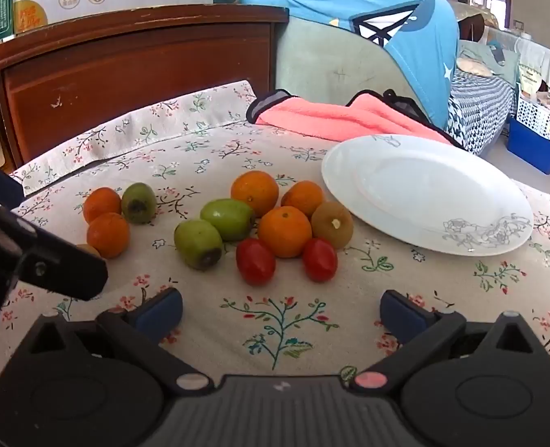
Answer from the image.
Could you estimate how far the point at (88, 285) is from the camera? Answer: 3.6 in
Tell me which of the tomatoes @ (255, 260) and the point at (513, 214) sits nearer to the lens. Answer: The tomatoes @ (255, 260)
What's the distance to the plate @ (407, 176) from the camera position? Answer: 10.5 in
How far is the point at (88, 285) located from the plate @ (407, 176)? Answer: 10.6 in
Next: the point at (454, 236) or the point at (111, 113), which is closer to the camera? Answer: The point at (454, 236)
